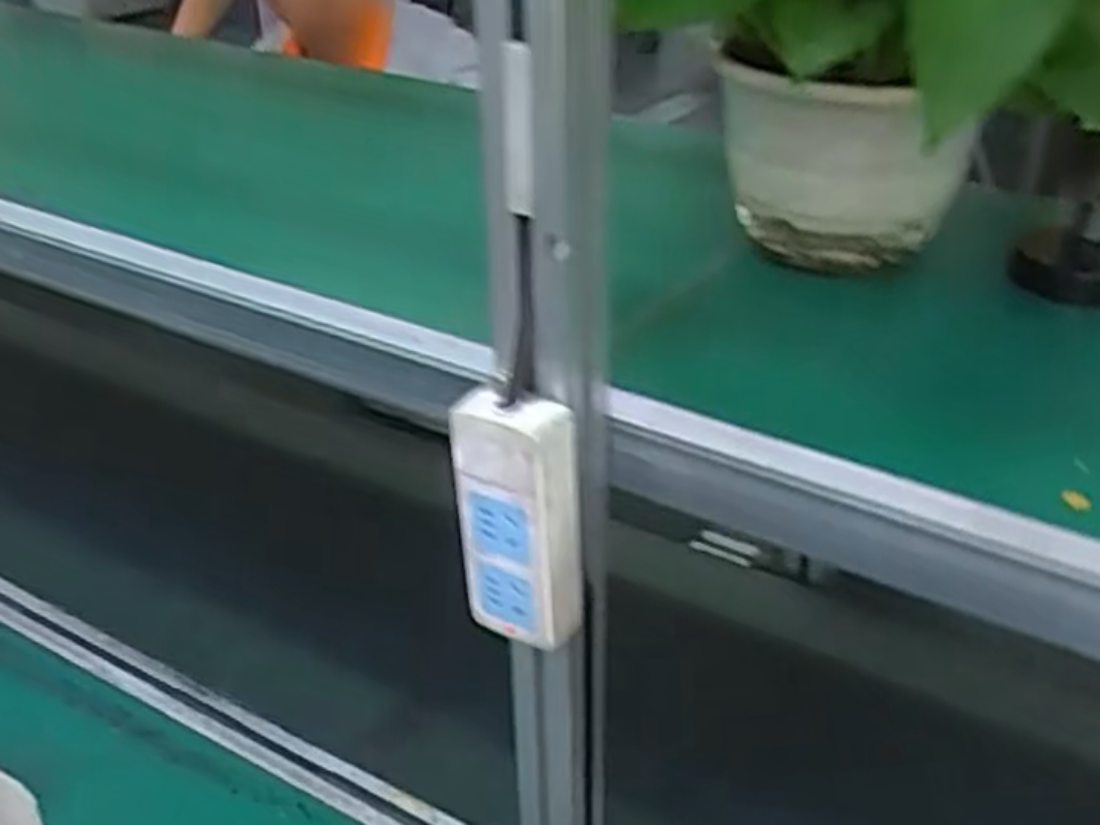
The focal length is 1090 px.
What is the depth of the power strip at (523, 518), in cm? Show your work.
Opposite edges: (528, 395), (541, 650)
True size: about 12.6 cm
Size in pixels = sqrt((541 - 528)^2 + (650 - 395)^2) = 255 px
Depth = focal length * true size / size in pixels = 1090 * 12.6 / 255 = 53.9 cm
